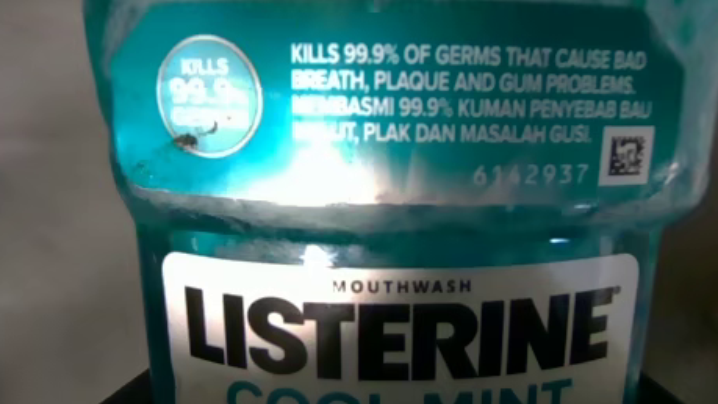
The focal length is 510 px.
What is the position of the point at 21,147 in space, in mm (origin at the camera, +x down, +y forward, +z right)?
(-12, 111, -73)

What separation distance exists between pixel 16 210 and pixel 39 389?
47 millimetres

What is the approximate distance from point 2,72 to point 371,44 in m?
0.09

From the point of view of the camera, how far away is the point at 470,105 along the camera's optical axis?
0.05 m

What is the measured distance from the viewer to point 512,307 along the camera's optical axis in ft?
0.18

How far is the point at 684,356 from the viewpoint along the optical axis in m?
0.13

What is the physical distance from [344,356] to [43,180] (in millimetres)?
92

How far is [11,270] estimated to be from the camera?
0.391ft

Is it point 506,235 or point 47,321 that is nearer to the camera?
point 506,235

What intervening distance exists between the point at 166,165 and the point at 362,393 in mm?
34

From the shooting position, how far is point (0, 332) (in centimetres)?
12.3

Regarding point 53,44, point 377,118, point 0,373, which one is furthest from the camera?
point 0,373

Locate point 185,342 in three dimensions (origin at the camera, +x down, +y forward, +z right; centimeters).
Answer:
(1.7, 6.1, -2.1)

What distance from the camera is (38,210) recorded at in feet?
0.38

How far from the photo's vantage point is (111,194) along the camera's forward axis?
11.6 cm

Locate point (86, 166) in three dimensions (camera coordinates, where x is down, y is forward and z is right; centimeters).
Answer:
(-0.8, 11.4, -6.0)

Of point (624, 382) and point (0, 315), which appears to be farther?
point (0, 315)

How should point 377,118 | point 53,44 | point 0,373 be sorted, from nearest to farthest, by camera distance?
point 377,118 → point 53,44 → point 0,373

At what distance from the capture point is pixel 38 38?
105mm

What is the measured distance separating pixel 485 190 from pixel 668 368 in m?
0.11

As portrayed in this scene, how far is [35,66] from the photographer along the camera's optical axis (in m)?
0.11

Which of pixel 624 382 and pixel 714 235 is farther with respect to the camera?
pixel 714 235
